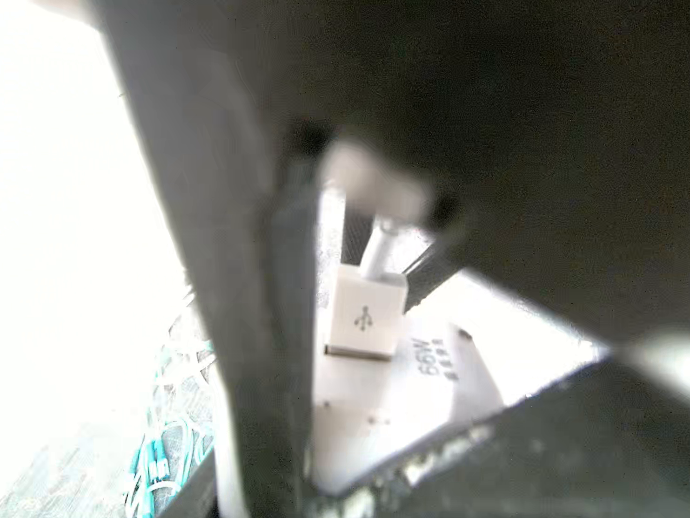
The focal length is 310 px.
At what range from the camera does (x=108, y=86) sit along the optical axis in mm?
405

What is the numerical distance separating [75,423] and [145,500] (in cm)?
42.8

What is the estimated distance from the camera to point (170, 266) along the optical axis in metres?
0.499

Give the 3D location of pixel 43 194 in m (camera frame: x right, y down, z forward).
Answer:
(-0.357, -0.072, 0.367)

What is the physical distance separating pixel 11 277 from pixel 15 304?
0.029m

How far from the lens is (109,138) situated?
414 millimetres

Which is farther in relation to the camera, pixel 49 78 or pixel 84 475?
pixel 49 78

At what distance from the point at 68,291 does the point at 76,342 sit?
64mm

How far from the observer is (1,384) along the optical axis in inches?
14.27

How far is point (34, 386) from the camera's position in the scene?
1.261ft

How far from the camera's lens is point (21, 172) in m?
0.351

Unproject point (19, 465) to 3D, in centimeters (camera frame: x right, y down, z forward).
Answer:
(-36.8, 21.6, 36.9)

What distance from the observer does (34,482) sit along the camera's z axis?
34.5 centimetres

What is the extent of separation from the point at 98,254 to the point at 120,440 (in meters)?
0.223

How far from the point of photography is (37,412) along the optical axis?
39.0 cm

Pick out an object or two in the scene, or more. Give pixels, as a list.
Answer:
- white USB plug (364, 314)

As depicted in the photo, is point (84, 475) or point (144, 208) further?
point (144, 208)

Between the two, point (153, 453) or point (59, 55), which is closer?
point (153, 453)
